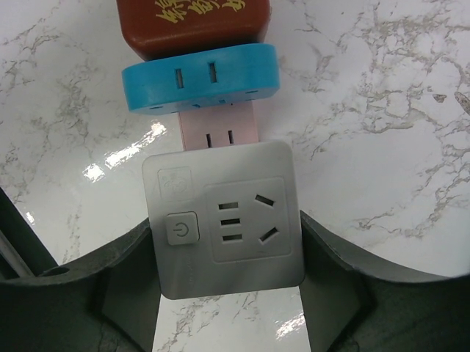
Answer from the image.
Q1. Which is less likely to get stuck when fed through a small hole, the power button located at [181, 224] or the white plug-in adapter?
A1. The power button

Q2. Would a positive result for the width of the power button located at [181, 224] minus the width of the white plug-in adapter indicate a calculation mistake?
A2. Yes

